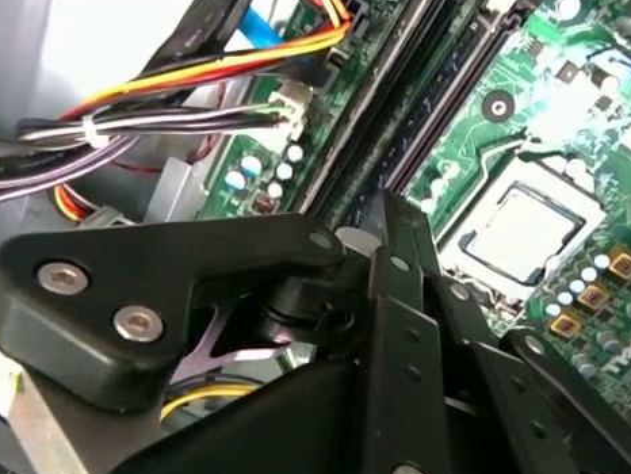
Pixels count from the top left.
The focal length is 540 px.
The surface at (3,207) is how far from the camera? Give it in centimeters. ~19.5 cm.
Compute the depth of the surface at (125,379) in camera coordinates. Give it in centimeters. ~7.1 cm.
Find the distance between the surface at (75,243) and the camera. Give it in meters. ~0.085 m.
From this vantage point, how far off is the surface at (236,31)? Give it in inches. ~6.4 in.
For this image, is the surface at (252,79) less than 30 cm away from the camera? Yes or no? Yes.
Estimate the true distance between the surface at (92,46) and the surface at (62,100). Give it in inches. ~1.1 in.
